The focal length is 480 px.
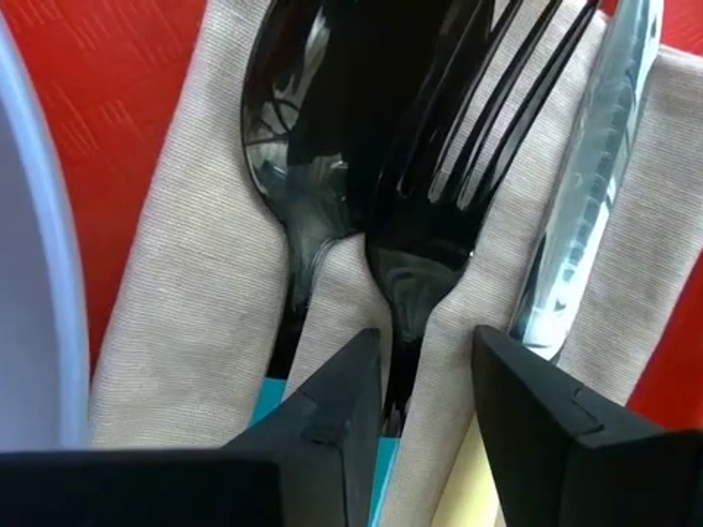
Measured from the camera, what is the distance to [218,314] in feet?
0.322

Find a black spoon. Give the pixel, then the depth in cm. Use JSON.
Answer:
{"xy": [298, 132], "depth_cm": 9.3}

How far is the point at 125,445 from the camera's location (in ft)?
0.327

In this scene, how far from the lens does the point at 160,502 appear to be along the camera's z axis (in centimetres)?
3.6

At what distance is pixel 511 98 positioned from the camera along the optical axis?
0.097 m

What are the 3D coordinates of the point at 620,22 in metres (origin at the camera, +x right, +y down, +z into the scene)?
(0.057, -0.051, 0.096)

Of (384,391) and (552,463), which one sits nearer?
(552,463)

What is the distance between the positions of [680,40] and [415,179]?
7.3 centimetres

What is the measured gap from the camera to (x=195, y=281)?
0.315ft

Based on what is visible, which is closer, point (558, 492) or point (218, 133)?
point (558, 492)

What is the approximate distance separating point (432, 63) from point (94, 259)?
7.9 cm

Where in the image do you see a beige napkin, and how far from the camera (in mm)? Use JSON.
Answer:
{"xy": [180, 293], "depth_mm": 96}

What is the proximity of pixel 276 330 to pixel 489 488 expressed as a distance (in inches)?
2.51

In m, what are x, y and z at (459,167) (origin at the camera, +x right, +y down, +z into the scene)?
(0.022, -0.020, 0.097)

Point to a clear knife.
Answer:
(605, 176)

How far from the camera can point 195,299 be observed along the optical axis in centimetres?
9.7

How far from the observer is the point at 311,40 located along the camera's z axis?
3.55 inches

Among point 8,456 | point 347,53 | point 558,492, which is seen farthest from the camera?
point 347,53

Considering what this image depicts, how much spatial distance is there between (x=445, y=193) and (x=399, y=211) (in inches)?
0.41

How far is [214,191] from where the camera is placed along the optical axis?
0.313 feet

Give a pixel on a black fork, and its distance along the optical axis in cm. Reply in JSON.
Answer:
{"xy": [418, 270], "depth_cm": 10.0}
